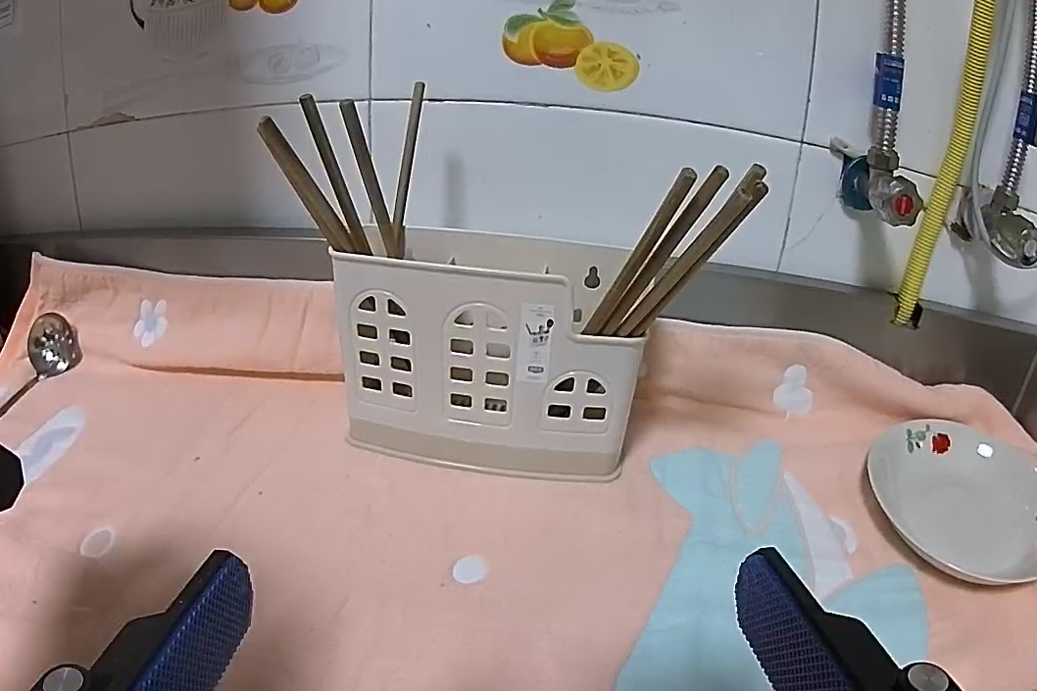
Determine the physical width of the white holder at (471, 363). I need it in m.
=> roughly 0.186 meters
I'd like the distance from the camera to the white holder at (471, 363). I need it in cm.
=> roughly 36.1 centimeters
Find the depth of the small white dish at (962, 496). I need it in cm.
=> roughly 35.8 centimeters
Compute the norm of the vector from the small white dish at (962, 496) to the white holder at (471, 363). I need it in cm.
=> roughly 39.1 centimeters
